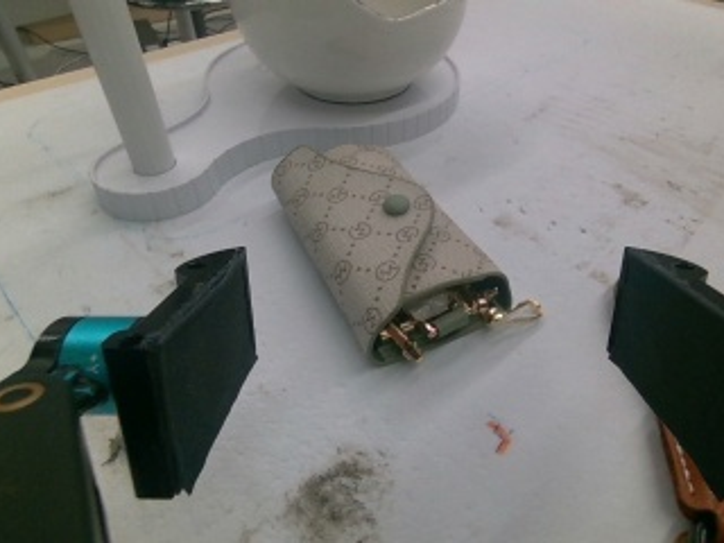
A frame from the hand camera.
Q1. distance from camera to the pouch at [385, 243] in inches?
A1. roughly 7 in

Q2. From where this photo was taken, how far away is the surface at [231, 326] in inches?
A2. roughly 4 in

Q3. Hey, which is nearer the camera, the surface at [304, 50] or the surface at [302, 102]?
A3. the surface at [304, 50]

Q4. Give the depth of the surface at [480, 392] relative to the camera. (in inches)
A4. roughly 6 in

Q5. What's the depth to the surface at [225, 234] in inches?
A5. roughly 9 in

